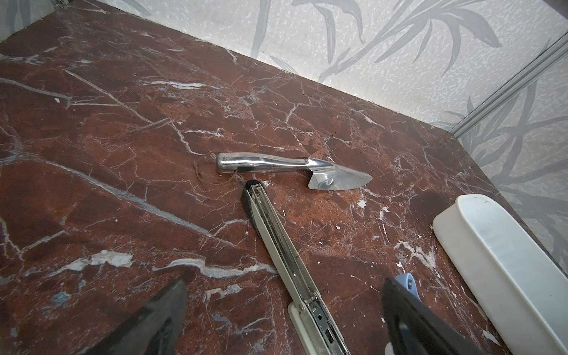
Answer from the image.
which direction should the gripper slide sideways so it gets closer to the shiny metal trowel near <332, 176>? right
On screen, must the shiny metal trowel move down or up to reach the white tray near <474, 239>? down
Given that the shiny metal trowel won't move, must the white tray near <474, 239> go left or right to reach it? left
